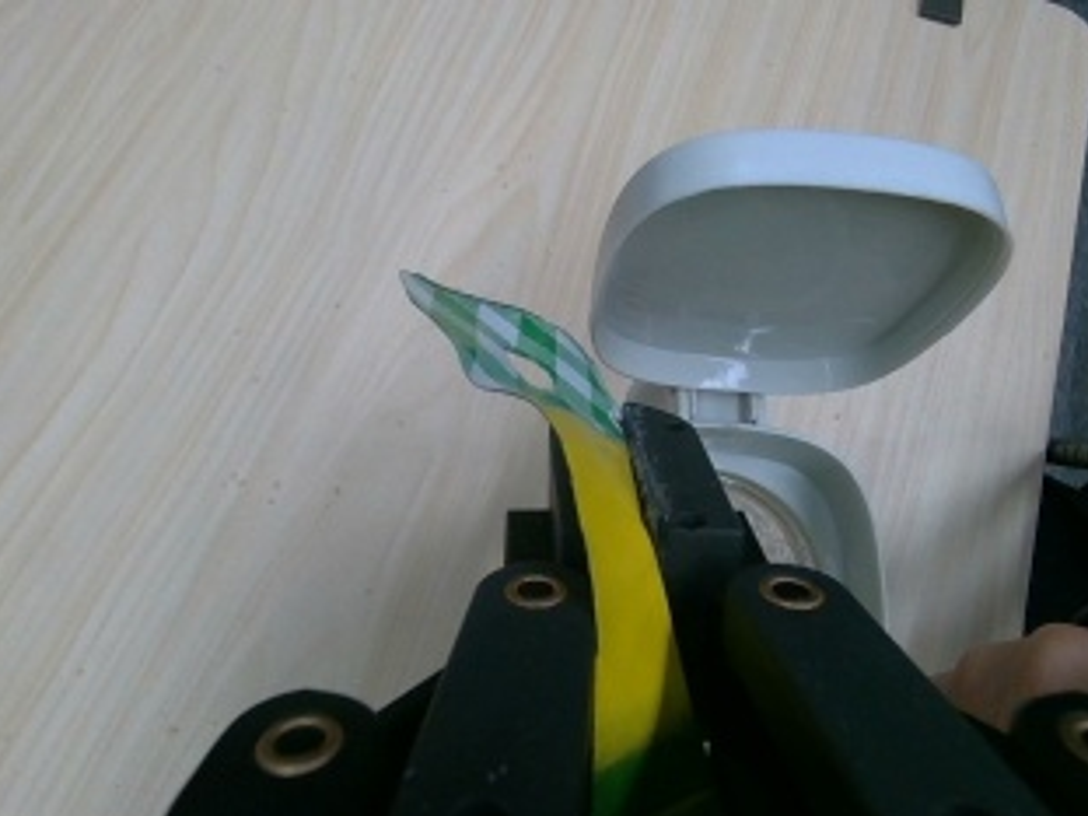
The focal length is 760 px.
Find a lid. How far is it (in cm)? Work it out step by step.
Location: (802, 246)
Endpoints: (603, 251), (997, 274)
Apparent span = √((997 − 603)² + (274 − 251)²) = 395 px
Physical span ≈ 7.3 cm
Distance = focal length × physical span ÷ apparent span = 760 × 7.3 ÷ 395 = 14.0 cm
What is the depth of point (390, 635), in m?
0.264
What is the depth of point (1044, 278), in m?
0.333
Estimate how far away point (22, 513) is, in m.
0.268
